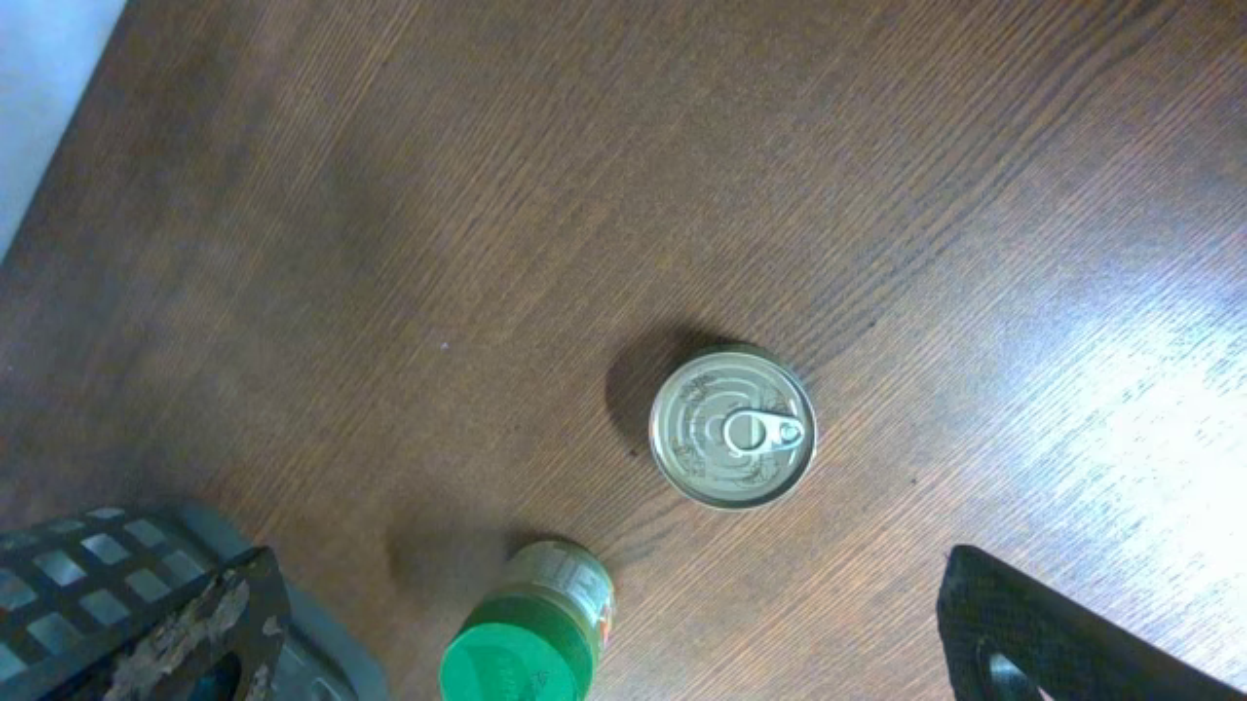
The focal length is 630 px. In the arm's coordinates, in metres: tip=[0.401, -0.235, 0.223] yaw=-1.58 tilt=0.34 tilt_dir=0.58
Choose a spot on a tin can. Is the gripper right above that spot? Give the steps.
Tin can: at (733, 431)
Where the gripper would land: (704, 360)
Offset right in the image ≈ 0.014 m
Offset up in the image ≈ -0.033 m
Image right, in the arm's axes = (cos(yaw), sin(yaw)) = (cos(-1.58), sin(-1.58)) = (-0.009, -1.000)
Image up, in the arm's axes = (-sin(yaw), cos(yaw)) = (1.000, -0.009)
Move = offset right · image right + offset up · image up = 0.014 · (-0.009, -1.000) + (-0.033) · (1.000, -0.009) = (-0.033, -0.014) m
Target = tip + move = (0.401, -0.235) + (-0.033, -0.014) = (0.368, -0.249) m
Length of the move = √((-0.033)² + (-0.014)²) = 0.036 m
Lined up (within 0.02 m)? 0.036 ≥ 0.02, so no
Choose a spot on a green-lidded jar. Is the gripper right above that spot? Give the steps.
Green-lidded jar: at (527, 649)
Where the gripper would land: (704, 360)
Offset right in the image ≈ -0.071 m
Offset up in the image ≈ -0.123 m
Image right, in the arm's axes = (cos(yaw), sin(yaw)) = (cos(-1.58), sin(-1.58)) = (-0.009, -1.000)
Image up, in the arm's axes = (-sin(yaw), cos(yaw)) = (1.000, -0.009)
Move = offset right · image right + offset up · image up = -0.071 · (-0.009, -1.000) + (-0.123) · (1.000, -0.009) = (-0.122, 0.072) m
Target = tip + move = (0.401, -0.235) + (-0.122, 0.072) = (0.279, -0.163) m
Length of the move = √((-0.122)² + 0.072²) = 0.142 m
Lined up (within 0.02 m)? 0.142 ≥ 0.02, so no
